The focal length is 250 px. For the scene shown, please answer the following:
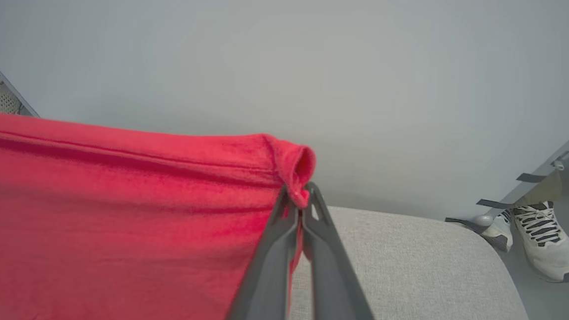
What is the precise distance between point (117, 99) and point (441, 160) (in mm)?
644

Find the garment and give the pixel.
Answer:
(123, 211)

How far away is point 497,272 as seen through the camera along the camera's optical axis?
13.70 inches

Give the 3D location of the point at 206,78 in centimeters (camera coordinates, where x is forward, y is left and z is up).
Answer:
(41.4, 13.0, 13.7)

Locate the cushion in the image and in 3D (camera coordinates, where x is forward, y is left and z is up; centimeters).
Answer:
(411, 266), at (33.4, -17.9, -15.0)

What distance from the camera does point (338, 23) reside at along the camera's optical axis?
311 mm

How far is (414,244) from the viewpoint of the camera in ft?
1.183

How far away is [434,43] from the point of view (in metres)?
0.305

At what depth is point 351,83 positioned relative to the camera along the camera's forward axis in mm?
369

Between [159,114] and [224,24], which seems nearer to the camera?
[224,24]

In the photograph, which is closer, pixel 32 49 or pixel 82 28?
pixel 82 28

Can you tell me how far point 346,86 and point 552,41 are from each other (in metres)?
0.253

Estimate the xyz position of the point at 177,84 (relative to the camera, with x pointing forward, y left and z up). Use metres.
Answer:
(0.435, 0.188, 0.133)

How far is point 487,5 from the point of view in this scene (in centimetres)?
26.3

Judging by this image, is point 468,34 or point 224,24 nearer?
point 468,34

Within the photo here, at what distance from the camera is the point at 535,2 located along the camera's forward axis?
0.823ft

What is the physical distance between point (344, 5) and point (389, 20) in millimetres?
58

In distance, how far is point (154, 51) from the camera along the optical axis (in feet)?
1.294

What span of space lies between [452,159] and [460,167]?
0.099 feet
